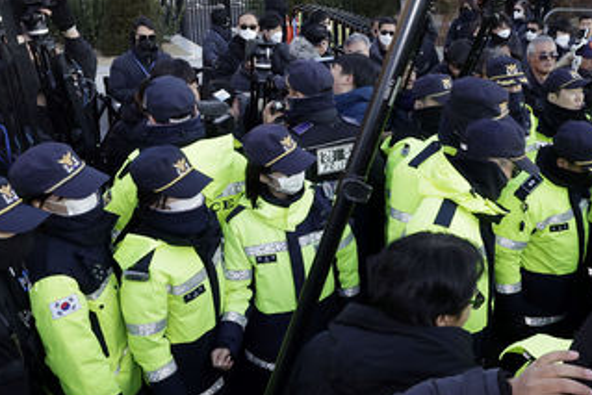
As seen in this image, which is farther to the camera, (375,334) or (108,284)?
(108,284)

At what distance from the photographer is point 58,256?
2.67m

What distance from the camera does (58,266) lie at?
265 centimetres

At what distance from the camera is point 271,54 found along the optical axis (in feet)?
22.3

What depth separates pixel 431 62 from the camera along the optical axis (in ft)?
26.9

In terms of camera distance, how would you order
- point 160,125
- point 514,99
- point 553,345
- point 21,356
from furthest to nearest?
point 514,99
point 160,125
point 21,356
point 553,345

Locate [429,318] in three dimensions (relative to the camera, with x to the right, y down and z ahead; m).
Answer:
(0.43, 0.38, 1.84)

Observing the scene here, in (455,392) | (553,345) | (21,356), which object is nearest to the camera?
(455,392)

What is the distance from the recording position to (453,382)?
4.45ft

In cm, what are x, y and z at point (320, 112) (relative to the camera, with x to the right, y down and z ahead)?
(19, -61, 418)

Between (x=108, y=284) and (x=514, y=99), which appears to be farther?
(x=514, y=99)

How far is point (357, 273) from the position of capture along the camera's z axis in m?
3.60

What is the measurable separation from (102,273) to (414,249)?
1497mm

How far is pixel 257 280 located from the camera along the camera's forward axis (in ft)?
10.3

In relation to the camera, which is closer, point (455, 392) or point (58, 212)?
point (455, 392)

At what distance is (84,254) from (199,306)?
0.58 metres

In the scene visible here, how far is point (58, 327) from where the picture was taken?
2.57 meters

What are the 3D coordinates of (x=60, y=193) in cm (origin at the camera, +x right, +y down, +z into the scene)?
(-102, -2, 269)

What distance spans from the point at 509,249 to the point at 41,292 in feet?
8.09

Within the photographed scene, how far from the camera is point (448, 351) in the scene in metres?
1.74

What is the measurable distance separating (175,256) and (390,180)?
1.59 meters

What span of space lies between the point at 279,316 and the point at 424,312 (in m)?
1.44

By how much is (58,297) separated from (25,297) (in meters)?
0.28
